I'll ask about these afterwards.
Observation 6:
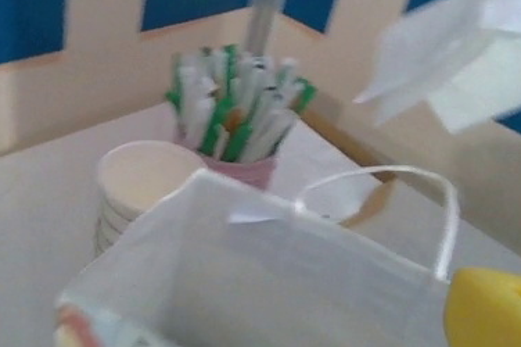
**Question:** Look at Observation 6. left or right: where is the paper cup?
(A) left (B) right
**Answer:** (A) left

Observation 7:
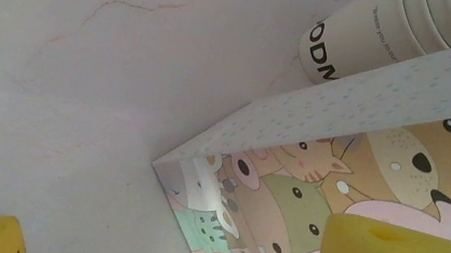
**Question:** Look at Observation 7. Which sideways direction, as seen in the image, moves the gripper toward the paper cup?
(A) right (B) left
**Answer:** (A) right

